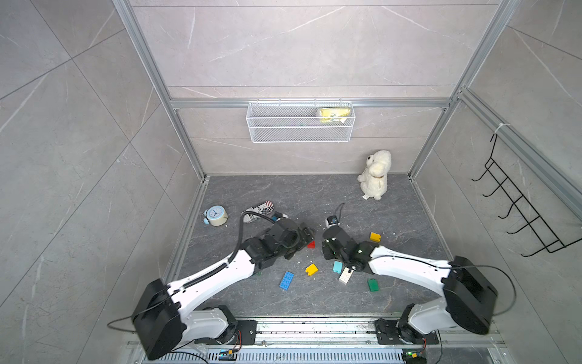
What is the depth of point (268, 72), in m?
0.855
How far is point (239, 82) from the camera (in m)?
0.885
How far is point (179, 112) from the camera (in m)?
0.985
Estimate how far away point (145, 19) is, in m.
0.731
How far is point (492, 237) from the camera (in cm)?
78.5
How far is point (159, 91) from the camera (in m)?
0.874
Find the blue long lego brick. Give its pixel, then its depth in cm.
(286, 280), 85.4 cm
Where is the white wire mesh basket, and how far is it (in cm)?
(319, 122), 91.4 cm
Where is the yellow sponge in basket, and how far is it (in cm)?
(325, 112), 87.0 cm
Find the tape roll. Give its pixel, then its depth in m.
(216, 215), 1.012 m
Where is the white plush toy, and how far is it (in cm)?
(372, 182), 107.3 cm
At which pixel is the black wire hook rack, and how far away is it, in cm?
(551, 242), 59.1 cm
